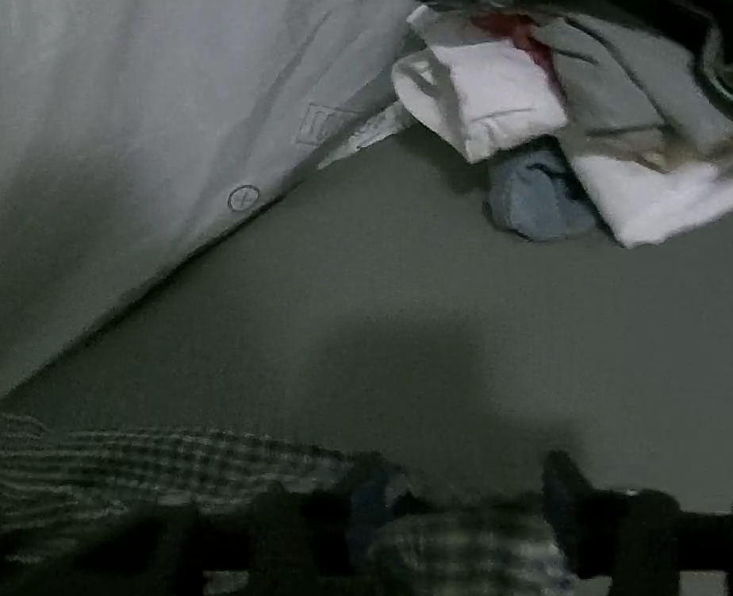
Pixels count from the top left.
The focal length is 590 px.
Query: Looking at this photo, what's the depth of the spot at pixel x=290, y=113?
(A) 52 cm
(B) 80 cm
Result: (A) 52 cm
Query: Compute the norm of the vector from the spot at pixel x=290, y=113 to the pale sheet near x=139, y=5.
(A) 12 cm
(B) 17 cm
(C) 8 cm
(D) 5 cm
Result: (B) 17 cm
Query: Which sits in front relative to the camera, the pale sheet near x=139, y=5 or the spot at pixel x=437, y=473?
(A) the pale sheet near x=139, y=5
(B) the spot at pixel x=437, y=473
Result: (B) the spot at pixel x=437, y=473
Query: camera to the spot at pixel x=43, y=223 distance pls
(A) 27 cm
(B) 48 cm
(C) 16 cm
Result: (B) 48 cm
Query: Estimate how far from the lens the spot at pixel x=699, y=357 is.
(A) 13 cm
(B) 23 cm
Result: (B) 23 cm
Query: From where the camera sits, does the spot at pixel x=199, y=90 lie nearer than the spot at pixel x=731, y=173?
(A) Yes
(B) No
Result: (B) No
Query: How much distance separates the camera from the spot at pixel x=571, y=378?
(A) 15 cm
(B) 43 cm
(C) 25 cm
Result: (C) 25 cm
